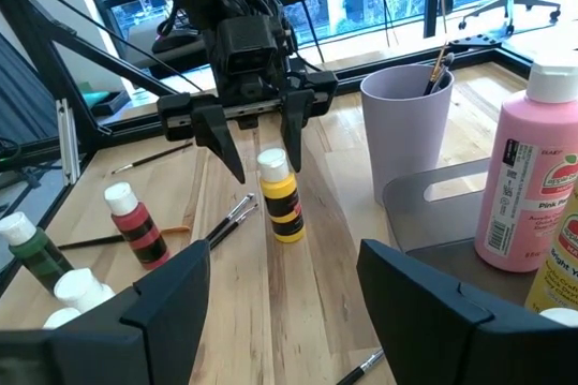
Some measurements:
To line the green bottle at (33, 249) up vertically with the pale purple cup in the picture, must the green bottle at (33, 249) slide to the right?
yes

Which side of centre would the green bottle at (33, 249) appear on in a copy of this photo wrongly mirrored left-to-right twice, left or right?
left

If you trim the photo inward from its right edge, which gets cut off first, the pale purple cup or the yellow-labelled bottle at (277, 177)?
the pale purple cup

